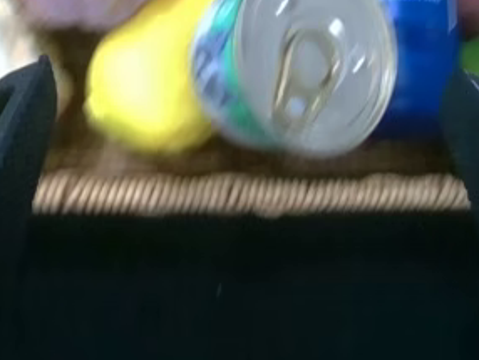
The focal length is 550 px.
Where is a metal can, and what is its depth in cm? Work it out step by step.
Pixel: (295, 46)
Edge pixels: (207, 113), (380, 17)
Size in pixels = sqrt((380 - 207)**2 + (113 - 17)**2) = 198 px
Physical size ~ 6.2 cm
Distance = focal length * physical size / size in pixels = 550 * 6.2 / 198 = 17.2 cm
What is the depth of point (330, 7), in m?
0.165
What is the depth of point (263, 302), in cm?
24.3
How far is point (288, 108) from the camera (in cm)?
16.2
